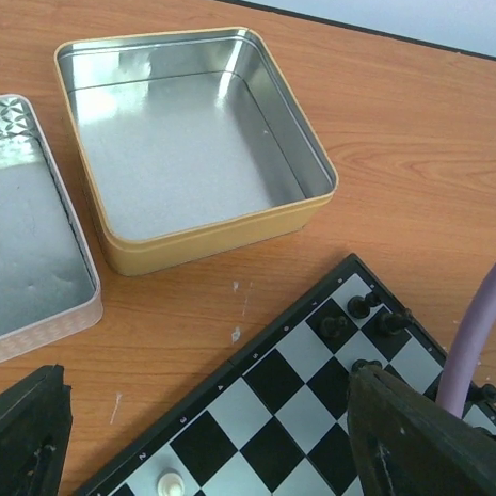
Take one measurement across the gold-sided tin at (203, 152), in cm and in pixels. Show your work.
Physical span ≈ 19.2 cm
Opposite edges: (172, 32), (229, 249)
Span in the image = sqrt((229 - 172)^2 + (249 - 32)^2) = 224 px
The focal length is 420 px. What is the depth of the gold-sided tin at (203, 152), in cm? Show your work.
Depth = focal length * physical span / span in the image = 420 * 19.2 / 224 = 36.0 cm
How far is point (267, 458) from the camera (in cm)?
26.2
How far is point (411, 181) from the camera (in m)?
0.41
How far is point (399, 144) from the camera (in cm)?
43.4
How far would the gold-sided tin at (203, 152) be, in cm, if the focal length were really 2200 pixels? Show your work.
Depth = focal length * physical span / span in the image = 2200 * 19.2 / 224 = 188.6 cm
